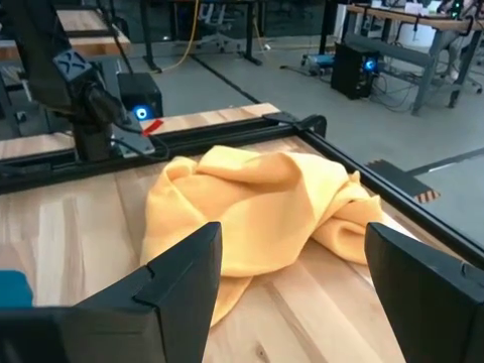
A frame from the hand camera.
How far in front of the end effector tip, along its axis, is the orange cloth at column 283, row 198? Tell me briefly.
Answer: 28.7cm more.
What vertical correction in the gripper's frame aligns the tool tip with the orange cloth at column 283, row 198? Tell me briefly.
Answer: Shift 11.2cm down.
